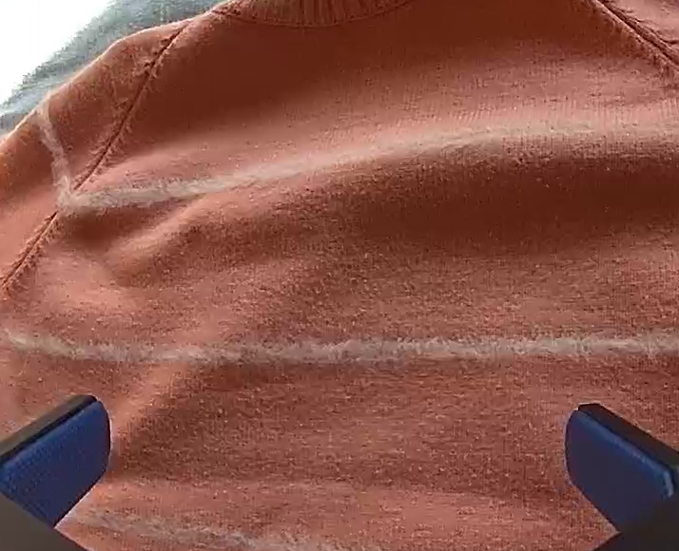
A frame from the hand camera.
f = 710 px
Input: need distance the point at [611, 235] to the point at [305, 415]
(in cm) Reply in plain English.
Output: Best guess: 14.9 centimeters.
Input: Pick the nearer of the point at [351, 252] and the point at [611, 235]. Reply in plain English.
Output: It looks like the point at [611, 235] is nearer.
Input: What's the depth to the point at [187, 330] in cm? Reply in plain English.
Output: 33.6 centimeters or so.
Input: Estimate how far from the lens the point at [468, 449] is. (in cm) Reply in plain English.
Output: Depth: 26.9 centimeters.
